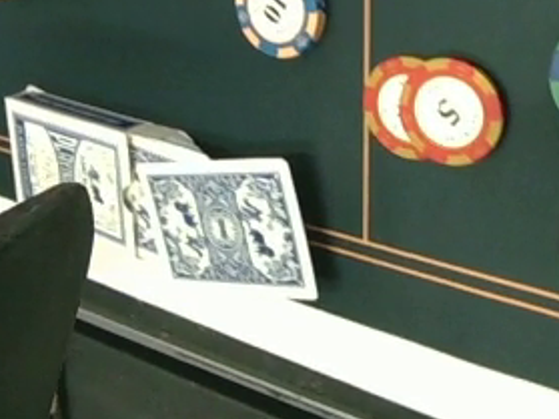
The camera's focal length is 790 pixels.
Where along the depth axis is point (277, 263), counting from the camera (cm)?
Looking through the camera, point (277, 263) is about 34.7 cm away.
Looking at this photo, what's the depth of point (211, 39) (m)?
In camera coordinates, point (211, 39) has a depth of 0.342 m.
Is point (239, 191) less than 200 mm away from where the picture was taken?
no
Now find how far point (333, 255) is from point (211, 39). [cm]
Point (211, 39) and point (333, 255) sit about 10.8 cm from each other.
